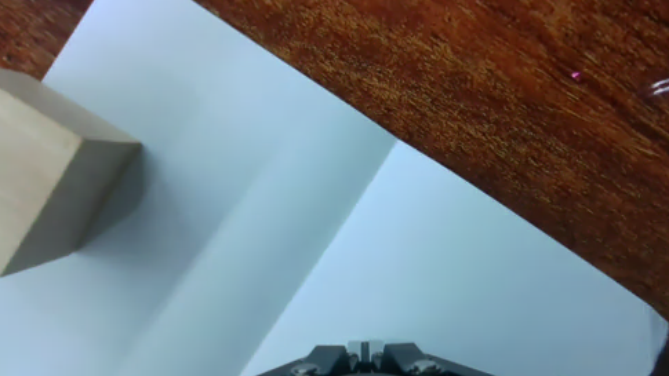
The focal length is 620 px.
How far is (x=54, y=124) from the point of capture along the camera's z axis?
23.3 cm

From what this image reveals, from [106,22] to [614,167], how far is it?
239 mm

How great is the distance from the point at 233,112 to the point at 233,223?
0.051 meters

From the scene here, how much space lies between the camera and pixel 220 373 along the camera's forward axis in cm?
29.0

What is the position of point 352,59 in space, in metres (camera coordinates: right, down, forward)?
(0.008, -0.059, 0.284)

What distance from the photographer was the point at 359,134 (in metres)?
0.283

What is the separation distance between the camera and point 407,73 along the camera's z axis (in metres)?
0.282

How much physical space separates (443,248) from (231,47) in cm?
13.3

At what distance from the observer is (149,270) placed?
291mm

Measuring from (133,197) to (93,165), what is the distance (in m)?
0.040

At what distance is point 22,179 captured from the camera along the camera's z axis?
0.235 m

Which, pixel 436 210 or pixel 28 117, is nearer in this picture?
pixel 28 117

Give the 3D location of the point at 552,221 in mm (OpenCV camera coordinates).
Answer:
(100, 15, 280)

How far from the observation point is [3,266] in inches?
9.36

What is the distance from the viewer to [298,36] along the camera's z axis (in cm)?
28.5

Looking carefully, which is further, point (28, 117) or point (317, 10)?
point (317, 10)

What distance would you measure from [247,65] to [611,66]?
0.543 ft

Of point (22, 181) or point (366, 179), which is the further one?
point (366, 179)

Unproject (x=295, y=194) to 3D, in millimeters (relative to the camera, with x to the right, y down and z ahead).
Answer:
(-18, 3, 286)

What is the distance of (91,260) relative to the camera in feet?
0.960

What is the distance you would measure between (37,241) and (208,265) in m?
0.071
